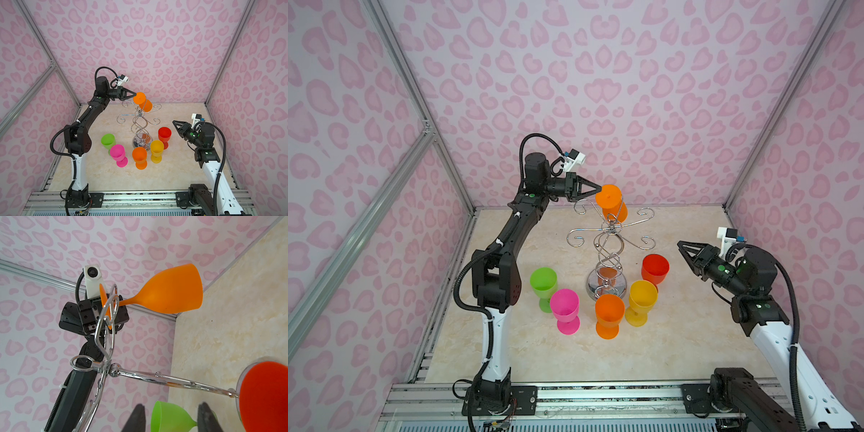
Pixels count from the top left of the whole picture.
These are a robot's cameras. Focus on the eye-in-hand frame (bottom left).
- the rack @ (x=151, y=377) L-R distance from jaws: 2.5 cm left.
- fingertip approach distance the rack @ (x=151, y=377): 13.1 cm.
